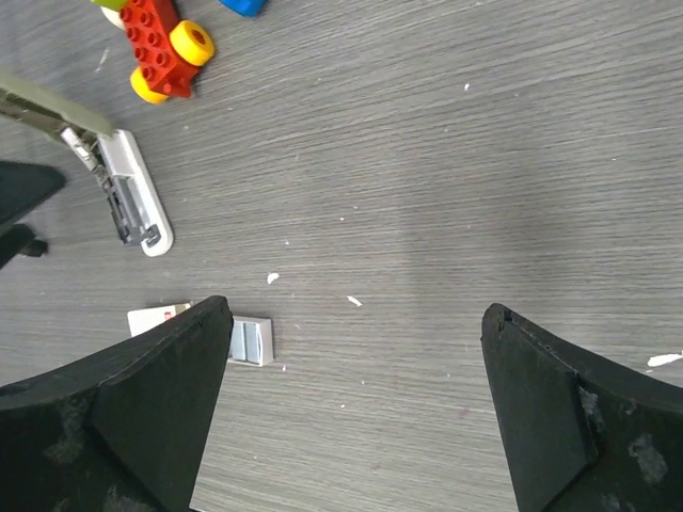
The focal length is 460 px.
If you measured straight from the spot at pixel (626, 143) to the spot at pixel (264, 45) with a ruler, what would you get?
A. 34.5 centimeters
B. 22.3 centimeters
B

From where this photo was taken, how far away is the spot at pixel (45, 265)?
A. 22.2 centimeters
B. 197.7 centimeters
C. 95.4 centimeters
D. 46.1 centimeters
D

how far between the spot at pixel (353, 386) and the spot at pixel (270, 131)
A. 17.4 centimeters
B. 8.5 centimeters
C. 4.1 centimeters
A

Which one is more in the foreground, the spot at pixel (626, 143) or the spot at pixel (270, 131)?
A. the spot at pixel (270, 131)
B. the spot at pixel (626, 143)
B

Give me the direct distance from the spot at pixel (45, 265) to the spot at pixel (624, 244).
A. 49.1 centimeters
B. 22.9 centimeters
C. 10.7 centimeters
A

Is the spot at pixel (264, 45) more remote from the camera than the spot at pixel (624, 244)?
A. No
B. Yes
B

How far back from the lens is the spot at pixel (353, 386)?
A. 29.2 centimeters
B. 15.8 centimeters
A

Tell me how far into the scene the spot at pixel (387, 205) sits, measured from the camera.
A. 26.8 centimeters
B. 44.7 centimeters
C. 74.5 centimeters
A

